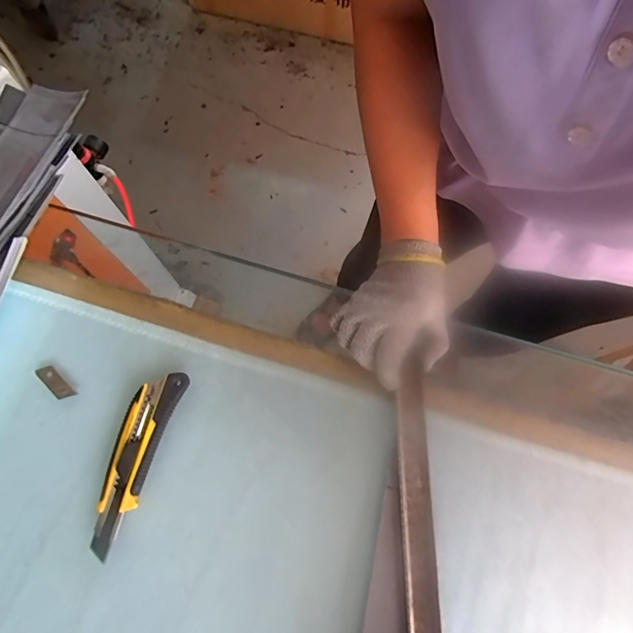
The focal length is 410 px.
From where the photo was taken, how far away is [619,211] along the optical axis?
0.243 metres

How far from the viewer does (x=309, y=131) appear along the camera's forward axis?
1.511 metres

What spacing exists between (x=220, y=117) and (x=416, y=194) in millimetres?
1391

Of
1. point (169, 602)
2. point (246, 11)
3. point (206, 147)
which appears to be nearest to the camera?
point (169, 602)

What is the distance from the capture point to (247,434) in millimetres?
400

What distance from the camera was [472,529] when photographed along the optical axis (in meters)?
0.367

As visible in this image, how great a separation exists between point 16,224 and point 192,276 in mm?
858

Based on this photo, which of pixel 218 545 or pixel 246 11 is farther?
pixel 246 11

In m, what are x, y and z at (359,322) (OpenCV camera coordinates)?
(0.039, 0.006, 0.376)

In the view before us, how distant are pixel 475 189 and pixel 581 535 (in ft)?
1.079

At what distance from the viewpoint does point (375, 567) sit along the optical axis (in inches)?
13.94

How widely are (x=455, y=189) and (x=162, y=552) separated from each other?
0.439 metres

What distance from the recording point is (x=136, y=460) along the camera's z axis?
0.368 m

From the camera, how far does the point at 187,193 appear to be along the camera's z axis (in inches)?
56.02

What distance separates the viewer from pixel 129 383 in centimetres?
41.2

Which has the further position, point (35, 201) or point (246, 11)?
point (246, 11)

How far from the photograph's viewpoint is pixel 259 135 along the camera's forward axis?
1.509 metres

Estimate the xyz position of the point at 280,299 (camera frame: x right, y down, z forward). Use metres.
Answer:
(-0.113, -0.055, 1.280)

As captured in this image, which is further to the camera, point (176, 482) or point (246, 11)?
point (246, 11)

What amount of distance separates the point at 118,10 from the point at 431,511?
226.6 centimetres

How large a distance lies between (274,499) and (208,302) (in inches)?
37.74

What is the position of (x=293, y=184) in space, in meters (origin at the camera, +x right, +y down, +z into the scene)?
(-0.081, -0.459, 1.420)

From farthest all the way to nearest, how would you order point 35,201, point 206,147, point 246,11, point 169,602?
point 246,11 > point 206,147 > point 35,201 > point 169,602
